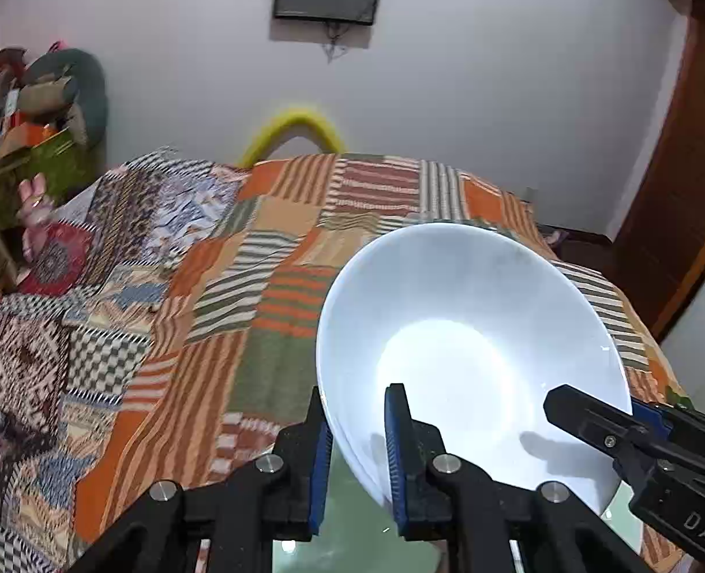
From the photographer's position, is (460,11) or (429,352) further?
(460,11)

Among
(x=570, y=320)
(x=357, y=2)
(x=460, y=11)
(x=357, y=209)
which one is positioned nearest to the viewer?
(x=570, y=320)

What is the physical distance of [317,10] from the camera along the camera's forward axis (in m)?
1.023

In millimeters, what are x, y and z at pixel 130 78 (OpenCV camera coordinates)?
(-941, -889, 1087)

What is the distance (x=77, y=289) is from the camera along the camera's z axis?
0.573 m

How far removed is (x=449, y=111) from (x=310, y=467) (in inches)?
64.98

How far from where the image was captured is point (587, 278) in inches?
19.13

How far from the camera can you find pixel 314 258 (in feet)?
1.528

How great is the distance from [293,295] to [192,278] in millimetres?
216

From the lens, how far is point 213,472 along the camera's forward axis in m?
0.254

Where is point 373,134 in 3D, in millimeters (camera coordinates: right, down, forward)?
(89, -676, 1469)

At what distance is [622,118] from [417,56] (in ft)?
4.308

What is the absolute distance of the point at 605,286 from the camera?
48.1 centimetres

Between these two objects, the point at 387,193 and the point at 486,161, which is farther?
the point at 486,161

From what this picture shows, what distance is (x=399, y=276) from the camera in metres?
0.162

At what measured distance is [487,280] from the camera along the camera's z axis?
0.582 feet

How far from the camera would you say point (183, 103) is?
1225mm

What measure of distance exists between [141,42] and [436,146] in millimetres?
1411

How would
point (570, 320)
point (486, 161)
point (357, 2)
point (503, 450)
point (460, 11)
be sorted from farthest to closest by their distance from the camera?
1. point (486, 161)
2. point (460, 11)
3. point (357, 2)
4. point (570, 320)
5. point (503, 450)

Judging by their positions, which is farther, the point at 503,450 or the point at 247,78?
the point at 247,78

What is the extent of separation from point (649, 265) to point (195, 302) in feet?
7.642

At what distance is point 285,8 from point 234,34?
233 millimetres

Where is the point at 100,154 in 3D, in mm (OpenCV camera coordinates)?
(-1130, -606, 1211)
